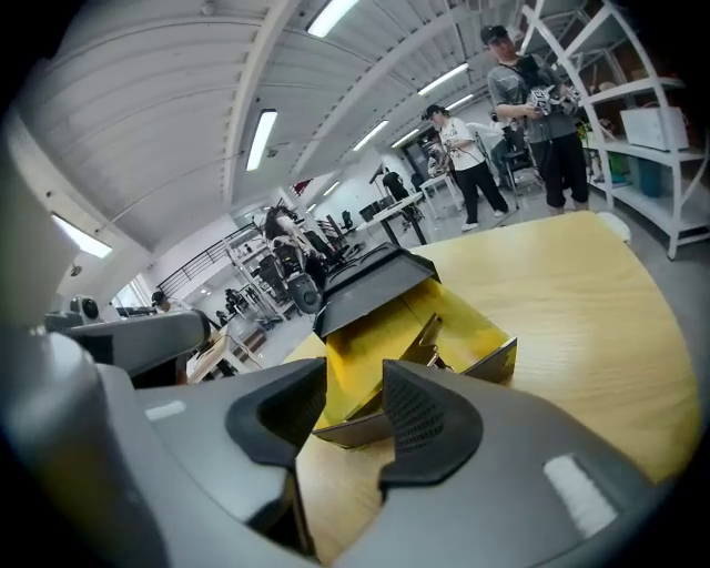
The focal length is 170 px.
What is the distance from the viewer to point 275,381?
0.069 meters

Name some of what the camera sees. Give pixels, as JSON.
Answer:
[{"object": "gold-lined box", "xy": [362, 332]}]

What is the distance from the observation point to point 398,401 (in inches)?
3.52

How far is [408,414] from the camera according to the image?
0.258 feet
